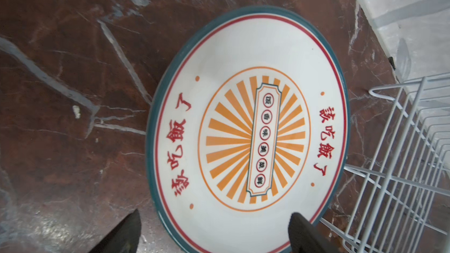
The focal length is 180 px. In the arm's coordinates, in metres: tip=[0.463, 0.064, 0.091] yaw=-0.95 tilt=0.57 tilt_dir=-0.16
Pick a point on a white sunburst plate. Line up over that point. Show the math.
White sunburst plate: pixel (246, 144)
Where the gripper would land: (189, 187)
Error right in the picture: about 0.053 m
Error up in the picture: about 0.026 m
Picture right, in the arm's axes = (cos(yaw), sin(yaw)) = (cos(-0.95), sin(-0.95)) = (0.582, -0.813)
Picture up, in the arm's axes = (-sin(yaw), cos(yaw)) = (0.813, 0.582)
Move = error right * picture right + error up * picture up = 0.053 * (0.582, -0.813) + 0.026 * (0.813, 0.582) = (0.052, -0.028) m
New position = tip + move = (0.463, 0.064) + (0.052, -0.028) = (0.515, 0.036) m
Length of the move = sqrt(0.052^2 + (-0.028)^2) = 0.059 m
Lined up already (within 0.02 m)? 0.059 >= 0.02, so no
